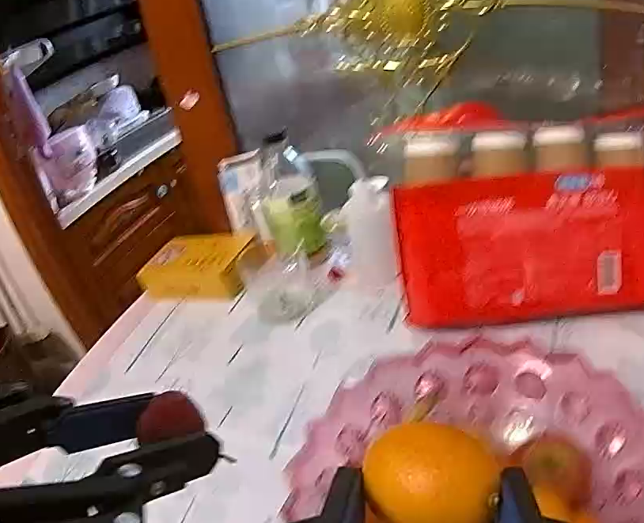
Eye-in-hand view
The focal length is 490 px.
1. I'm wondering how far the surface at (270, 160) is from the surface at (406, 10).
about 0.261 metres
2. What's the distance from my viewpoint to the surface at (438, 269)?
about 0.479 metres
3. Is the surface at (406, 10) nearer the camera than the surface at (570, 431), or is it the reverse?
the surface at (570, 431)
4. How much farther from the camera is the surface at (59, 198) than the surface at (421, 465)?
about 1.293 metres
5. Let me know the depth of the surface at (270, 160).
about 0.641 metres
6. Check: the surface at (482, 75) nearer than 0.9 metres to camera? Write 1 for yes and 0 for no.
1
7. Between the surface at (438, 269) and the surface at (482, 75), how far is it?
about 0.272 metres
